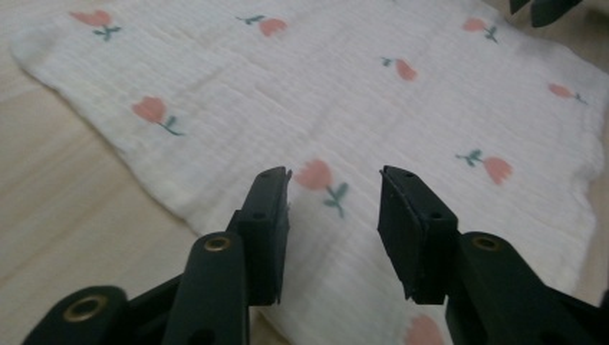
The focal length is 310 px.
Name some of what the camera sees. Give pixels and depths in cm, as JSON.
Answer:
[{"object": "fabric", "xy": [217, 79], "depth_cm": 16.7}]

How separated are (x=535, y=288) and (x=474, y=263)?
0.033 ft

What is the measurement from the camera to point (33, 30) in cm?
16.2

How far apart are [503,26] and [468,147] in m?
0.144

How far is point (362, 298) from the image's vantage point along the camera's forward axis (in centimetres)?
12.3

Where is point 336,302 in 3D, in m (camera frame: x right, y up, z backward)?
(0.012, -0.050, -0.120)

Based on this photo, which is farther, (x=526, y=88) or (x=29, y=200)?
(x=526, y=88)

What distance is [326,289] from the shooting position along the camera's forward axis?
122mm

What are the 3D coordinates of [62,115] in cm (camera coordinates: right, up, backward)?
(-11.0, 2.6, -14.0)

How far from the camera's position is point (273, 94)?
0.553 ft

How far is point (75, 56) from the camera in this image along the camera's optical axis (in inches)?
6.24

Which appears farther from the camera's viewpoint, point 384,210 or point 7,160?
point 7,160

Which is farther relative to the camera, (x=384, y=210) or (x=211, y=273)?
(x=384, y=210)

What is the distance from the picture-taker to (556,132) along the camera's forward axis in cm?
19.2

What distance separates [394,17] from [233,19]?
116 mm

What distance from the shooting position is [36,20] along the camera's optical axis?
0.545ft

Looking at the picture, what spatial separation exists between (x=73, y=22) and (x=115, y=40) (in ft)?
0.086

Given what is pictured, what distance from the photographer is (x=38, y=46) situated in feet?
0.517
